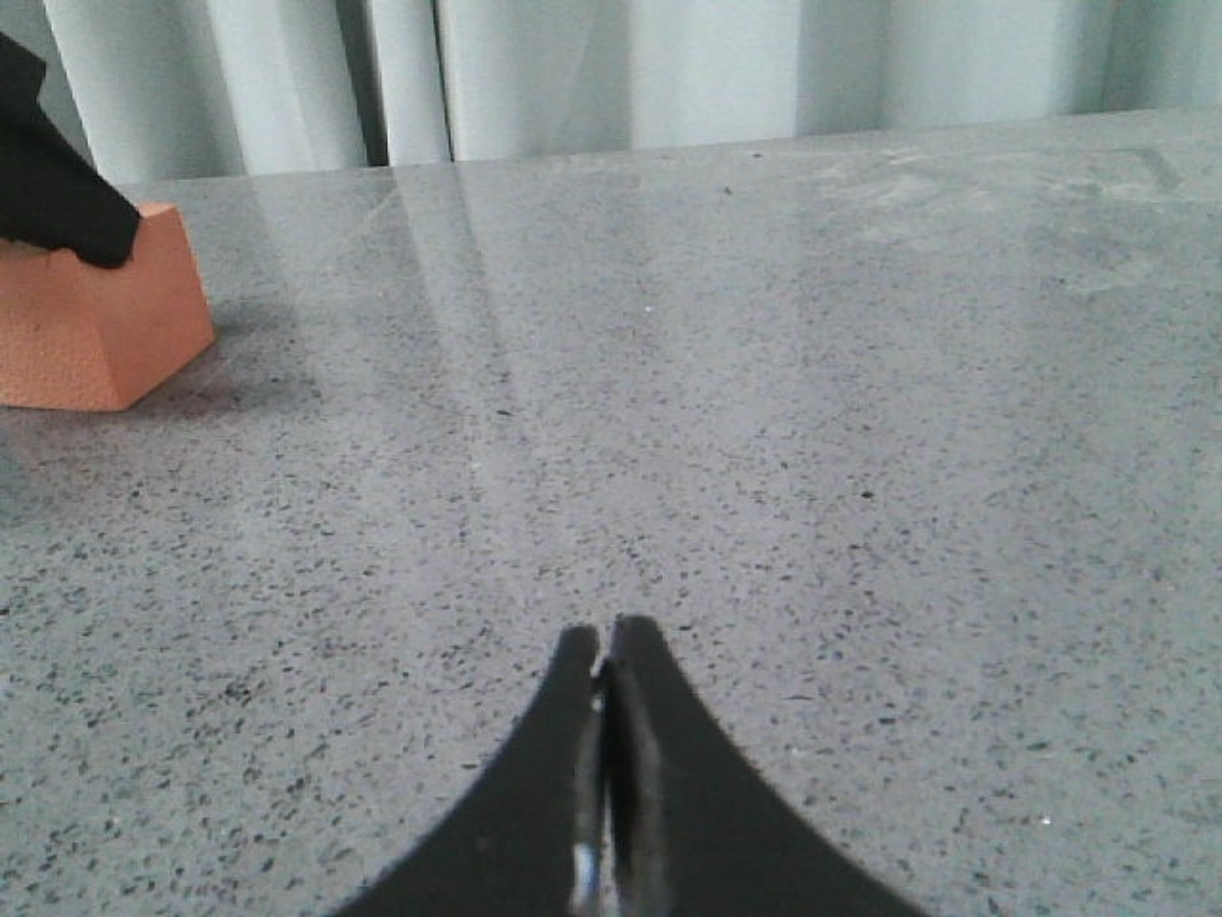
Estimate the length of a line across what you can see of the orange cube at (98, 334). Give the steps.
Real size ≈ 5.6 cm
Edges: (79, 258), (118, 410)
Size in pixels = √((118 − 79)² + (410 − 258)²) = 157 px
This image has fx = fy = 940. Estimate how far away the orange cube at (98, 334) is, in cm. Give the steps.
Distance = focal length × real size ÷ size in pixels = 940 × 5.6 ÷ 157 = 33.5 cm
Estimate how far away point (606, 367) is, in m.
0.348
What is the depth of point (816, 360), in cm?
33.7
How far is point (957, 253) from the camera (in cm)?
41.5
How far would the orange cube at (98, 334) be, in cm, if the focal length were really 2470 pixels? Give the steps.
Distance = focal length × real size ÷ size in pixels = 2470 × 5.6 ÷ 157 = 88.1 cm
